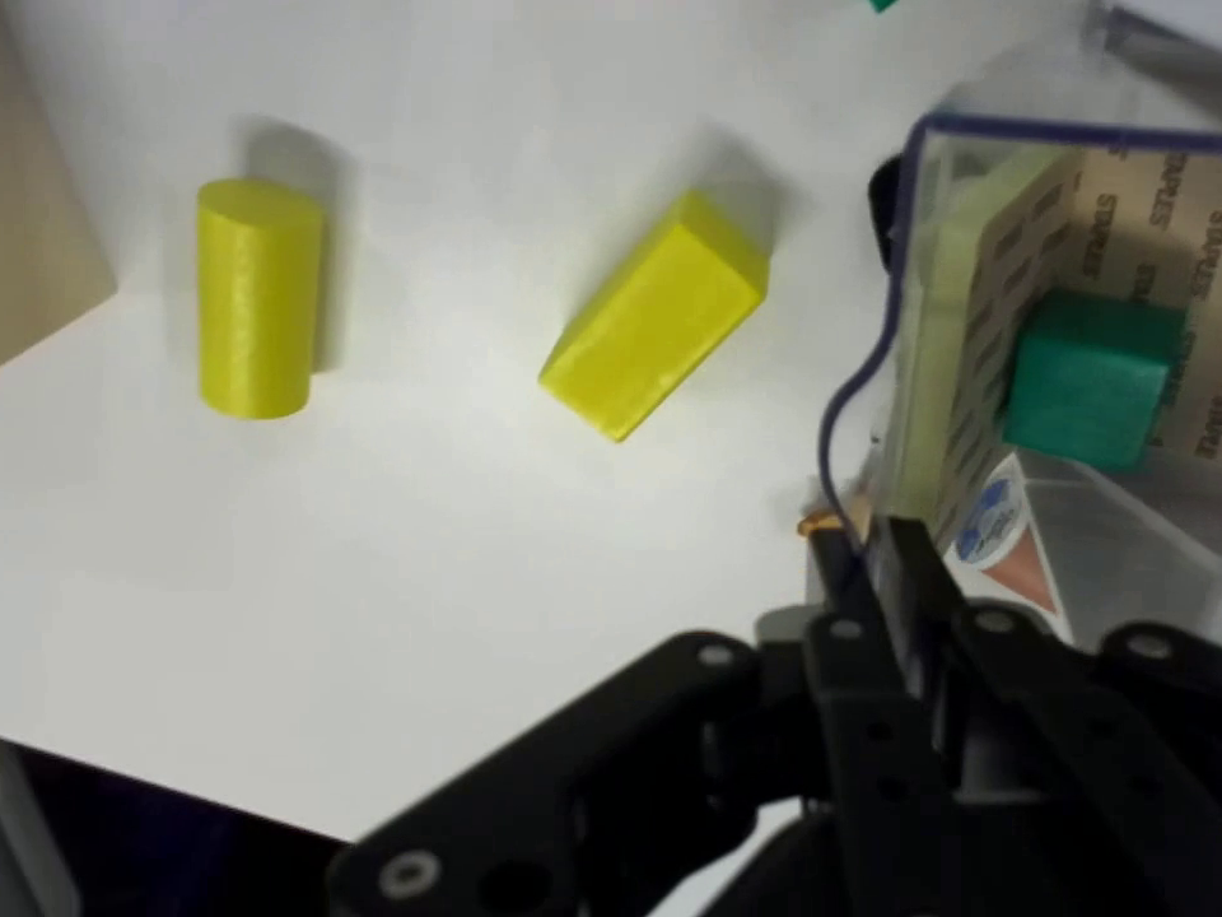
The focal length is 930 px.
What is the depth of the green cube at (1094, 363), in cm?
21.4
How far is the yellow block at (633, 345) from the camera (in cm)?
24.7
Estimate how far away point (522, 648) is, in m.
0.354
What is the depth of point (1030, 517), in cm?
23.3
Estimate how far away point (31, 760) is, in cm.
84.0
